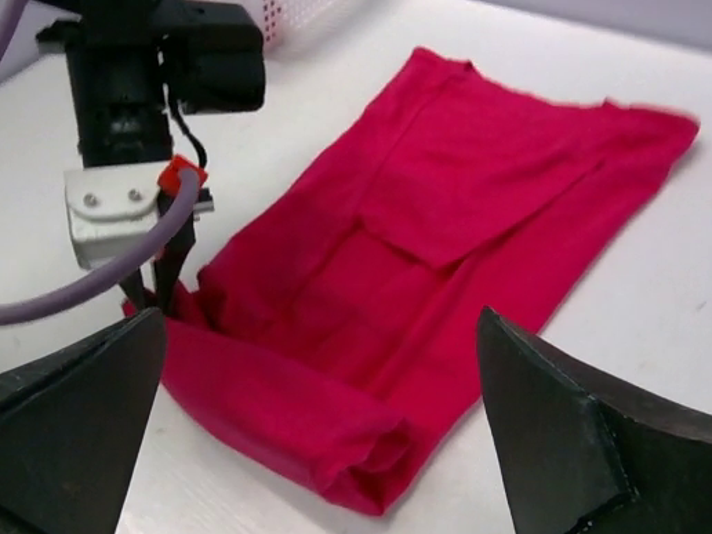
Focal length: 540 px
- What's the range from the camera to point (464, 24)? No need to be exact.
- 614 mm.
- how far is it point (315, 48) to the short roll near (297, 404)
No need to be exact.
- 454 mm.
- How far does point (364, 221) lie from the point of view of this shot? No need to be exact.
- 449 mm.
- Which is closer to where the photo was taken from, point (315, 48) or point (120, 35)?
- Point (120, 35).
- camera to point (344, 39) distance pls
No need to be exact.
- 627 mm.
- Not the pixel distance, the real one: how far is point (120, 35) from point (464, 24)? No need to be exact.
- 437 mm.
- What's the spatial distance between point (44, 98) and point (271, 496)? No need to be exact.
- 564 mm.
